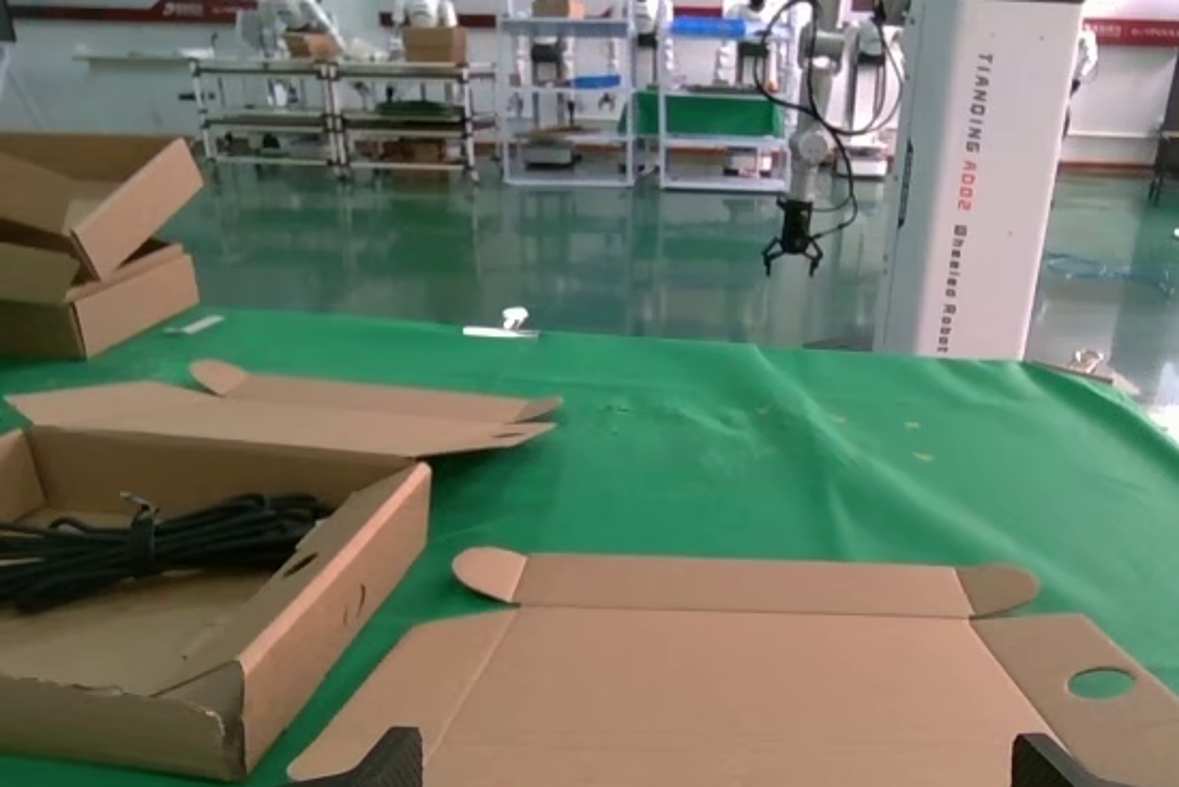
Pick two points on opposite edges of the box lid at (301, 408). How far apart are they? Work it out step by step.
Physical size ≈ 31.0 cm
Edges: (70, 388), (546, 430)
Apparent size = √((546 - 70)² + (430 - 388)²) = 478 px
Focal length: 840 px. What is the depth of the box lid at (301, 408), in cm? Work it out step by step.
Depth = focal length × physical size / apparent size = 840 × 31.0 / 478 = 54.5 cm
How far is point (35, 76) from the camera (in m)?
4.05
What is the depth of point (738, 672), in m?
0.35
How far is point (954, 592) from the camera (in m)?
0.42
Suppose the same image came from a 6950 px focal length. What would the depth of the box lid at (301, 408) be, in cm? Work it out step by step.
Depth = focal length × physical size / apparent size = 6950 × 31.0 / 478 = 450.7 cm
